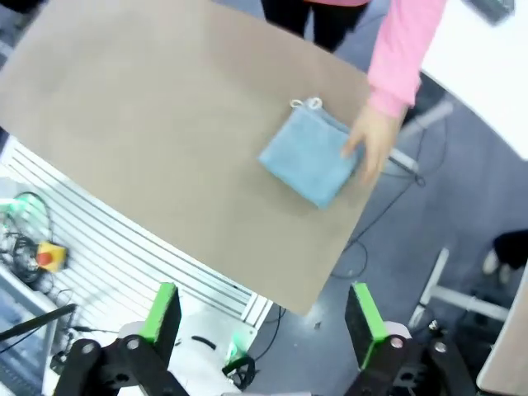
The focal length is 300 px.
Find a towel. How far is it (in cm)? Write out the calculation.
Pixel: (301, 156)
Edges: (282, 126), (349, 175)
Apparent size = √((349 - 282)² + (175 - 126)²) = 83 px
Physical size ≈ 17.9 cm
Depth = focal length × physical size / apparent size = 300 × 17.9 / 83 = 64.7 cm
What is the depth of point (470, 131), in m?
1.634
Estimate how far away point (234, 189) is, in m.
0.656
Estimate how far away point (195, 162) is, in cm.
65.5
